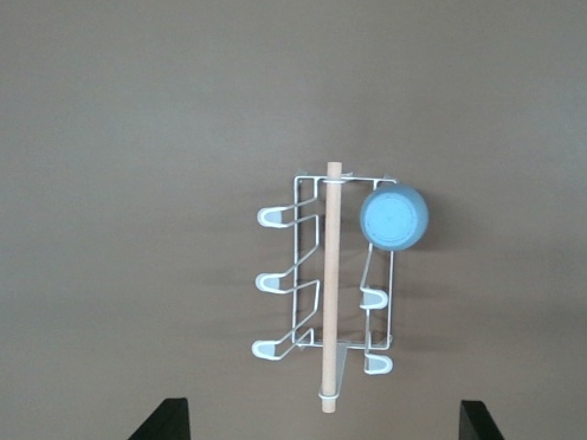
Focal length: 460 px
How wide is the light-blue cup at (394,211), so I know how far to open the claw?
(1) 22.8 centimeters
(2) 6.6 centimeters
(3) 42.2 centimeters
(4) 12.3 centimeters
2
